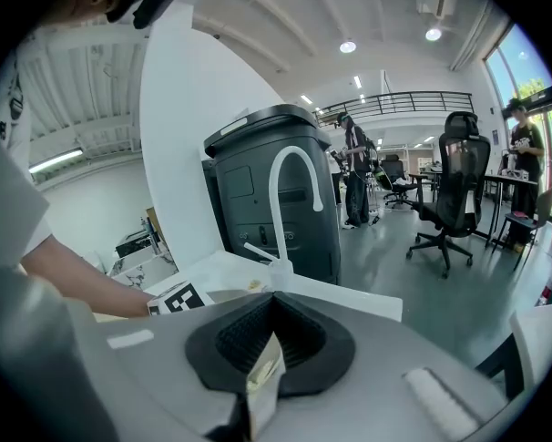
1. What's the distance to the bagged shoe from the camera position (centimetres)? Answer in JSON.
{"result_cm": null}
2. Where in the image do you see the white curved faucet, and how far from the camera (in centimetres)? Answer in JSON.
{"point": [275, 219], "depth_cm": 24.6}
